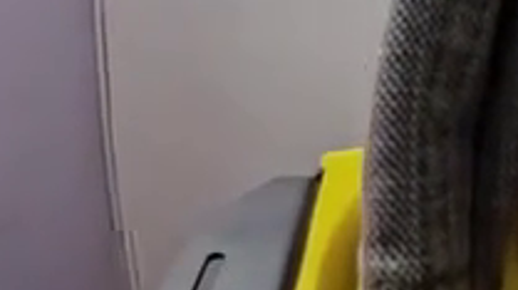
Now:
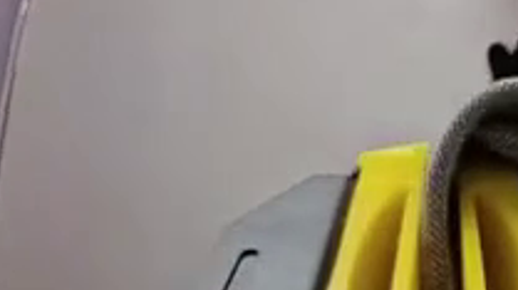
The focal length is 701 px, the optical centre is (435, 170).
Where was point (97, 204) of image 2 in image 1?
[215, 102]
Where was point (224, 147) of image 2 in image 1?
[321, 15]
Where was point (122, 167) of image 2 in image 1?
[230, 61]
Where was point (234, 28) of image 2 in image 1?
out of view
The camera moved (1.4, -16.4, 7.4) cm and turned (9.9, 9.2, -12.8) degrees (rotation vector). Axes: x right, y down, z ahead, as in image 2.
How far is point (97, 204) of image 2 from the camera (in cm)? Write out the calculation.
Same point in image 1: (215, 102)
Lens distortion: too large to triangulate
Estimated depth ≈ 231.8 cm
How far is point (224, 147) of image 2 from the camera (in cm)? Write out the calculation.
Same point in image 1: (321, 15)
Lens distortion: too large to triangulate
Estimated depth ≈ 226.2 cm
